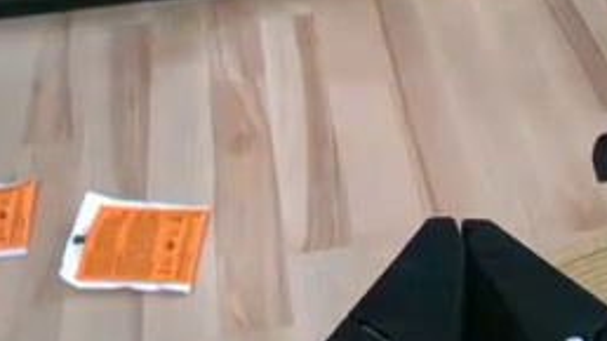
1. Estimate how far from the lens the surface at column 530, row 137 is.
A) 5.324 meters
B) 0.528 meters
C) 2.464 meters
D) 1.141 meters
B
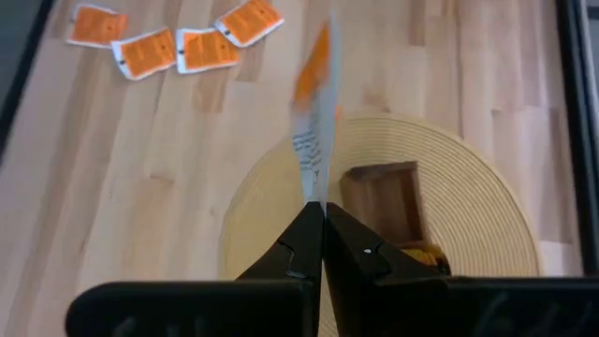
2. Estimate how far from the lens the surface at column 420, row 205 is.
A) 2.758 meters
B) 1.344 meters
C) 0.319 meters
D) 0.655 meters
C
